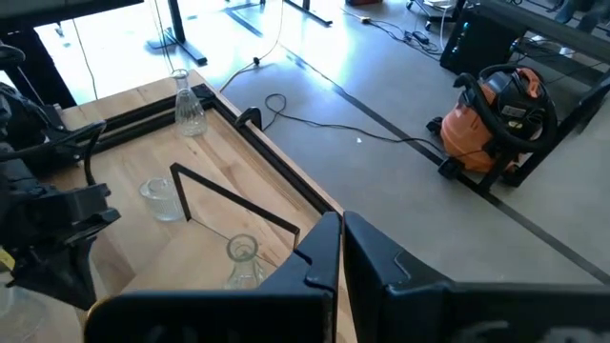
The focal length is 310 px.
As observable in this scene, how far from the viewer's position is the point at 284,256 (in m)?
0.547

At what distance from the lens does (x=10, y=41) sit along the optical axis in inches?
31.48

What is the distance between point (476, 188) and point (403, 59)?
1524 millimetres

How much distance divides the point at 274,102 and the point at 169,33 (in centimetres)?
135.6

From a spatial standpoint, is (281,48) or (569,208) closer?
(569,208)

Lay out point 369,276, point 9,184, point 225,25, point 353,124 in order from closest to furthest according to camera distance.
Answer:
point 369,276 < point 9,184 < point 353,124 < point 225,25

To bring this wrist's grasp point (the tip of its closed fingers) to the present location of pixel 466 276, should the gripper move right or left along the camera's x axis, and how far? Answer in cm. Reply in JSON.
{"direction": "right", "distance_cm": 73.6}

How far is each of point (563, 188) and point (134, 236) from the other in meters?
2.377

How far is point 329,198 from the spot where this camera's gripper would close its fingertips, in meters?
0.524

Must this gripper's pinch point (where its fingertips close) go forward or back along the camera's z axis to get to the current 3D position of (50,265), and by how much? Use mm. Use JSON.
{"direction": "forward", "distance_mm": 206}

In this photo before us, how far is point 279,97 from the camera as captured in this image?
90.38 inches

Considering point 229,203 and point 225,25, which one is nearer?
point 229,203

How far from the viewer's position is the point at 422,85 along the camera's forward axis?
259.0 centimetres

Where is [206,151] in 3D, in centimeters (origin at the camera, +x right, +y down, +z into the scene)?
(-23.5, -4.3, 68.9)

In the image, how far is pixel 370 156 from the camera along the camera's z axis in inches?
77.15

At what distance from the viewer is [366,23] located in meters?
3.339

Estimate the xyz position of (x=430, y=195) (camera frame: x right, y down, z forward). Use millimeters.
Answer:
(689, 142, 1791)

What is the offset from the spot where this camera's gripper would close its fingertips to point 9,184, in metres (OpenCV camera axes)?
(-0.316, -0.005, 0.199)

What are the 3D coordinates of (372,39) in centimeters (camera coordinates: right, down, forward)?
(60.7, -132.1, 308.6)

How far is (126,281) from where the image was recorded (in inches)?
19.25

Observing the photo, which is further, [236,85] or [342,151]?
[236,85]

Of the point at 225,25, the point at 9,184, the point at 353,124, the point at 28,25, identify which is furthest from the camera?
the point at 225,25

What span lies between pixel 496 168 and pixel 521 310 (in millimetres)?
1961

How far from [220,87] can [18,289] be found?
208.7 centimetres

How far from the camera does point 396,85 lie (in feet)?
8.375

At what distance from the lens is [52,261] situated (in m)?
0.317

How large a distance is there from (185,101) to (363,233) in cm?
67.1
